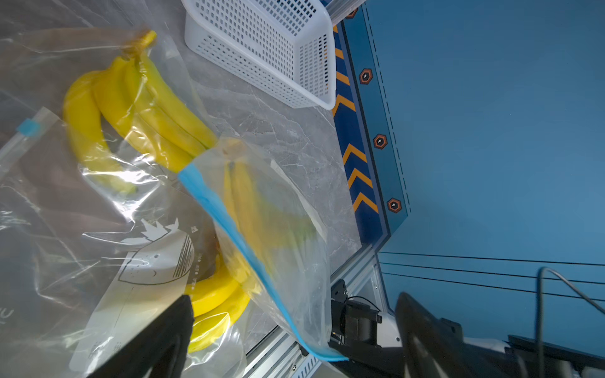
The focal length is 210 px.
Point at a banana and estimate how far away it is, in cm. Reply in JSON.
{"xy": [211, 324], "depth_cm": 25.8}
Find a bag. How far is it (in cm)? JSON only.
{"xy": [72, 314], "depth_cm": 24.0}
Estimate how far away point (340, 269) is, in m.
0.61
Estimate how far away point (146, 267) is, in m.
0.25
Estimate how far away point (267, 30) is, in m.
0.52
